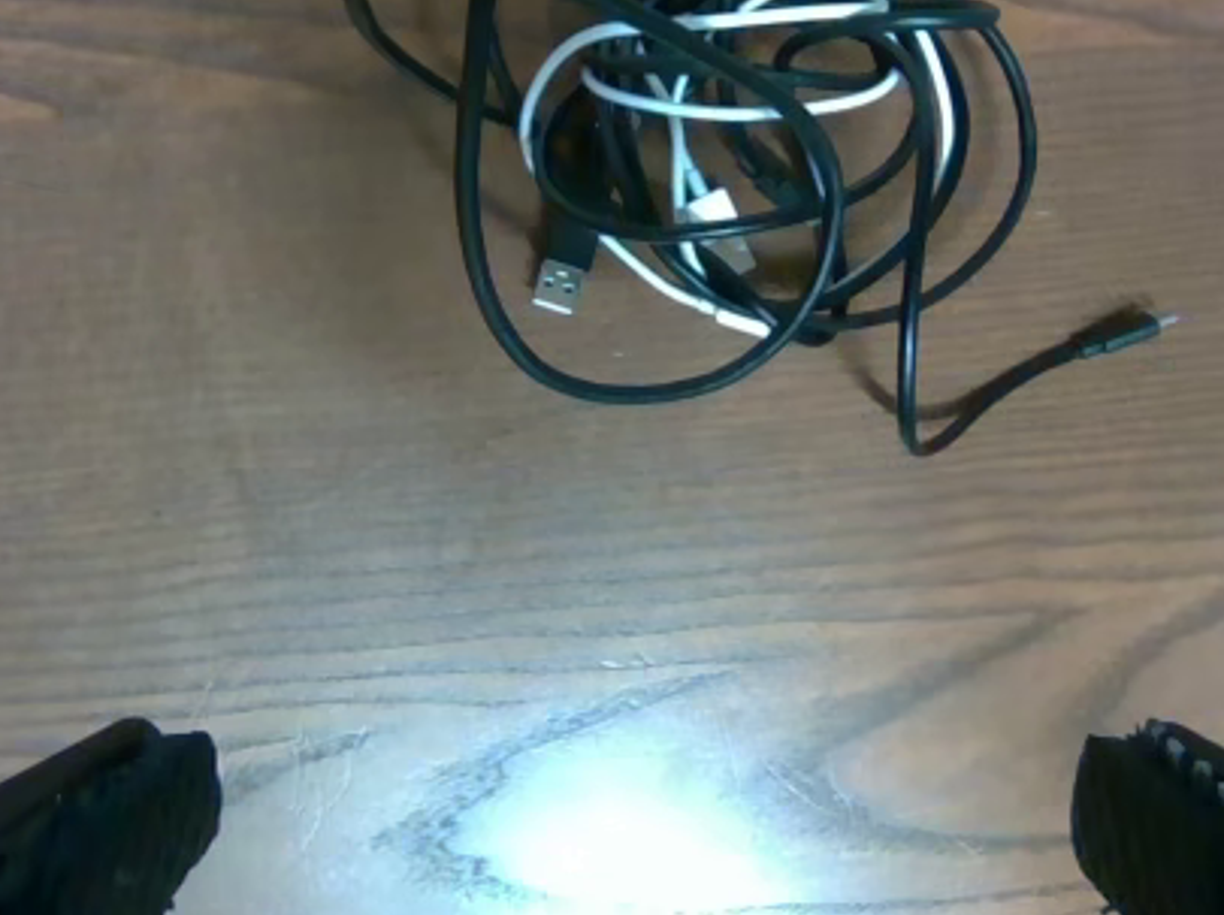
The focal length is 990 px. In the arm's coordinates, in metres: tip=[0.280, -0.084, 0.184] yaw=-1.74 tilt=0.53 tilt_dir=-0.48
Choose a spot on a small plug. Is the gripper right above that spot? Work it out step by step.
Small plug: at (1122, 327)
Spot straight below the gripper: (530, 576)
Gap right in the picture ~ 0.188 m
Gap up in the picture ~ 0.079 m
Picture right, in the arm's axes = (cos(yaw), sin(yaw)) = (cos(-1.74), sin(-1.74)) = (-0.168, -0.986)
Picture up, in the arm's axes = (-sin(yaw), cos(yaw)) = (0.986, -0.168)
Move = gap right * picture right + gap up * picture up = 0.188 * (-0.168, -0.986) + 0.079 * (0.986, -0.168) = (0.046, -0.199) m
Goal = tip + move = (0.280, -0.084) + (0.046, -0.199) = (0.326, -0.283) m
Distance to move = sqrt(0.046**2 + (-0.199)**2) = 0.204 m
Lined up (within 0.02 m)? 0.204 >= 0.02, so no
